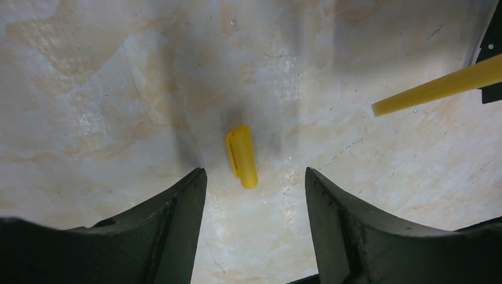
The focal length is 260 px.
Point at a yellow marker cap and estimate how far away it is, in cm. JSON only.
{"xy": [239, 137], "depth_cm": 14.2}
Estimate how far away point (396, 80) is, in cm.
16.1
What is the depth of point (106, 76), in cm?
11.6
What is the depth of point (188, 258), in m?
0.11
